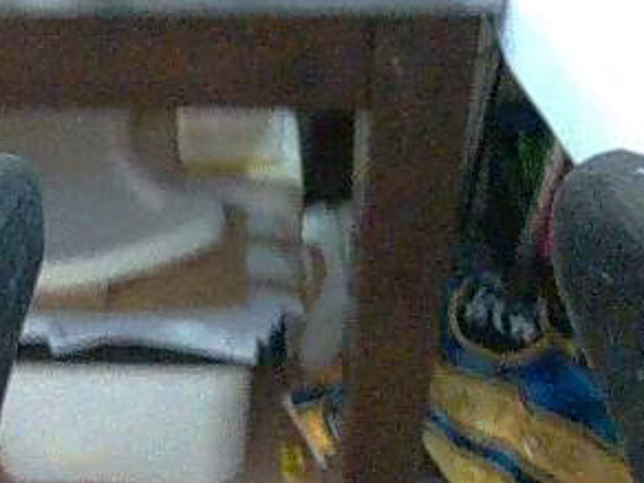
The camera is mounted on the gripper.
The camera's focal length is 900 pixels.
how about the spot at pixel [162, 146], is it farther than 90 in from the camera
No.
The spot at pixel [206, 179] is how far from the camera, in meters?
Close to 1.110 m.
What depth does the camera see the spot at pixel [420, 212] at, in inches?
23.6 in from the camera.
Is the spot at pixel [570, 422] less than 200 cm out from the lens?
Yes.
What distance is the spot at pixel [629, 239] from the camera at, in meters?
Looks like 0.089 m.
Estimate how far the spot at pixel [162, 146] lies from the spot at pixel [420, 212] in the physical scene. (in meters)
Estimated: 0.597 m.
